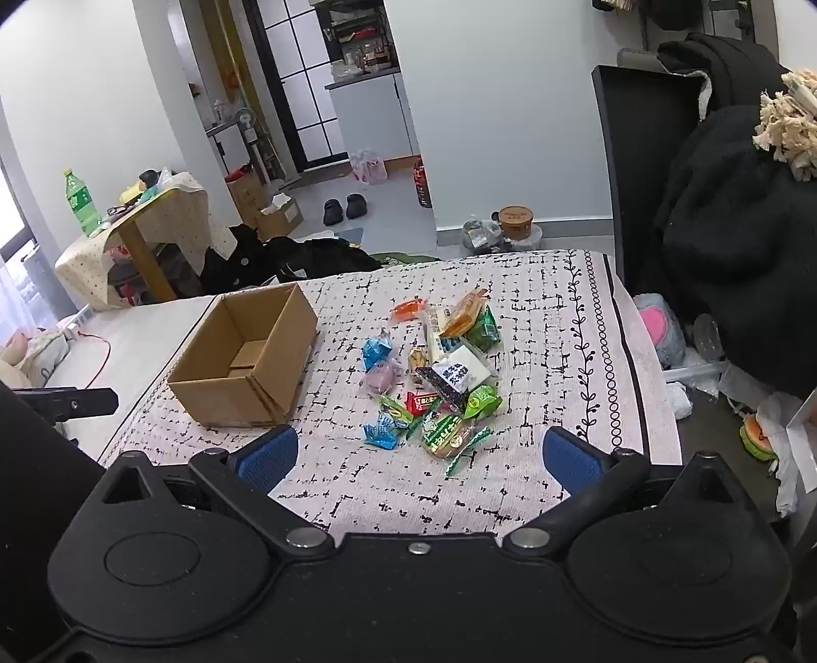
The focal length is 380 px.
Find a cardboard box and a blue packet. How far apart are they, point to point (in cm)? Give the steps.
Cardboard box: pixel (242, 378), depth: about 40.9 cm
Blue packet: pixel (381, 433), depth: about 41.8 cm
Difference in the image plane: about 17.4 cm
Depth difference = 41.8 - 40.9 = 0.9 cm
Total distance = sqrt(difference in the image plane^2 + depth difference^2) = sqrt(17.4^2 + 0.9^2) = 17.4 cm
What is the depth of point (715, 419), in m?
0.342
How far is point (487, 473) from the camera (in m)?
0.365
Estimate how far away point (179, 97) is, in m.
1.365
